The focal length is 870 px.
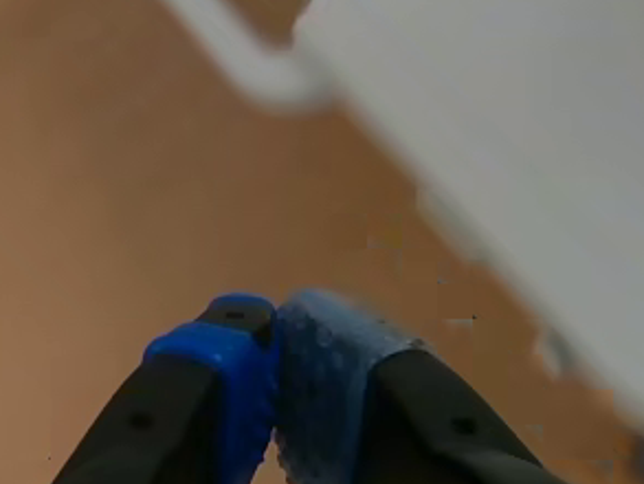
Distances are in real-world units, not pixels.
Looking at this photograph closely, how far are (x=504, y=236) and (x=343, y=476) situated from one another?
0.549 ft

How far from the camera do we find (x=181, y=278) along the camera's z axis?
1.808 ft

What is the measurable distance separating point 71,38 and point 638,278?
1.684ft

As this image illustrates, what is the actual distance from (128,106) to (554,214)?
0.41m

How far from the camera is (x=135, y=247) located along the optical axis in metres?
0.57

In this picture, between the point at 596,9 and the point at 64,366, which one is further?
the point at 64,366

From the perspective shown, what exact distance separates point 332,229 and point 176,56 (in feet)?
0.61

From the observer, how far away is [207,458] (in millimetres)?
102

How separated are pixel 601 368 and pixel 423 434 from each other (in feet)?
0.55

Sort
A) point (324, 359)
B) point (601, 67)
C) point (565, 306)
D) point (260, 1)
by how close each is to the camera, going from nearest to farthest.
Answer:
point (324, 359), point (565, 306), point (601, 67), point (260, 1)

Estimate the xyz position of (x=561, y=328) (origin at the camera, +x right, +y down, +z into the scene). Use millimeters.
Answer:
(66, 25, 254)

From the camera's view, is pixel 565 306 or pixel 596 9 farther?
pixel 596 9

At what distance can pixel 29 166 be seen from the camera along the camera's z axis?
2.024ft

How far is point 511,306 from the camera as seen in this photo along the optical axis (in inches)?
19.69

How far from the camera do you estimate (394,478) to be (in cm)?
10.0

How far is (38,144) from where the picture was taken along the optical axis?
2.044ft

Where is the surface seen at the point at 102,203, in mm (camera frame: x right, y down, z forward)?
(-152, -27, 588)

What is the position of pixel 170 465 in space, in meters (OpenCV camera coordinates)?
(-0.015, 0.022, 0.084)

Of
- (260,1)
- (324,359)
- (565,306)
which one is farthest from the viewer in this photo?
(260,1)

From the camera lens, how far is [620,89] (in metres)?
0.28

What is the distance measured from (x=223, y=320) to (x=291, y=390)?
15 mm

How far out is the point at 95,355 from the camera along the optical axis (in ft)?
1.79

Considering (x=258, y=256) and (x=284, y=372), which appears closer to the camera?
(x=284, y=372)
